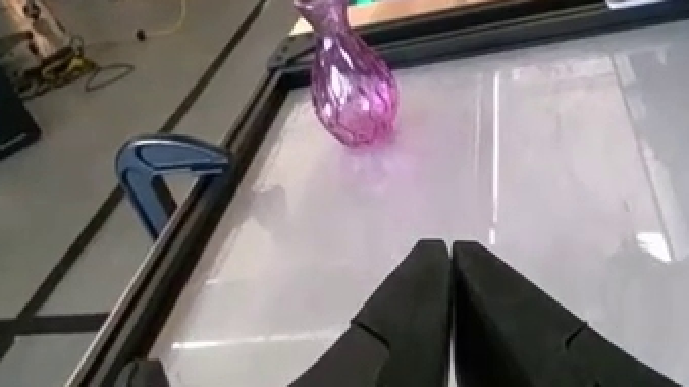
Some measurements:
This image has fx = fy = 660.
- the point at x=119, y=131 depth (from camera): 2.89 m
- camera depth of the point at x=683, y=80: 0.42 m
- the point at x=190, y=131 compared to the point at x=196, y=200, nearer: the point at x=196, y=200
- the point at x=21, y=84 depth from viewpoint: 3.73 m
- the point at x=266, y=39 depth: 3.23 m
- distance between the point at x=266, y=39 and the point at x=196, y=200: 2.88 m
- measured distance the point at x=683, y=80 to the point at x=190, y=131: 2.40 m
